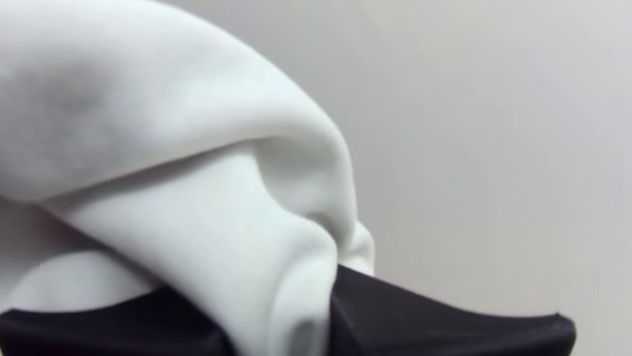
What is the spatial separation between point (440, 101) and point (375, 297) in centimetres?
29.8

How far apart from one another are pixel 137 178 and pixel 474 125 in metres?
0.328

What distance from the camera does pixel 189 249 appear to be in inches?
2.48

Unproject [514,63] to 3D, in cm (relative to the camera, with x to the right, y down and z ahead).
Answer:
(18.5, -10.3, 30.5)

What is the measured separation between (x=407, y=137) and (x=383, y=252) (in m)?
0.127

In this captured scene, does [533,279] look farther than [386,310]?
Yes

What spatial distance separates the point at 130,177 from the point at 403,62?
0.298 m

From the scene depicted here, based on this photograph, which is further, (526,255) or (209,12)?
(526,255)

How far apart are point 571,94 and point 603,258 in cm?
22.0

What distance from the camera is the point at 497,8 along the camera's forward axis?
0.289 m

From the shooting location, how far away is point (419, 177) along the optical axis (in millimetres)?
361

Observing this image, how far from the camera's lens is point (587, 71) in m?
0.294

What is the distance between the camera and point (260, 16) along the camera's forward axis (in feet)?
1.044

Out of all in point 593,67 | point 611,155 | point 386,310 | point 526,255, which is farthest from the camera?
point 526,255

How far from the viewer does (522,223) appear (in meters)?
0.364

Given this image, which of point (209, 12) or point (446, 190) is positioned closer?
point (209, 12)

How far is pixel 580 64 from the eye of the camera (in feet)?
0.960

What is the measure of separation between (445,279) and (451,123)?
0.178 meters

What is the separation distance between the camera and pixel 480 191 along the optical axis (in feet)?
1.173

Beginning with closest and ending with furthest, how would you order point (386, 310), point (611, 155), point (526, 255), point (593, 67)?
point (386, 310) → point (593, 67) → point (611, 155) → point (526, 255)

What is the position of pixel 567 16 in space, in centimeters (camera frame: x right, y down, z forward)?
(24.2, -14.9, 27.8)

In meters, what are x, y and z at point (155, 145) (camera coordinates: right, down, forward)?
(-0.029, -0.006, 0.065)

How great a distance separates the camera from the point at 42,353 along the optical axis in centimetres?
3.7
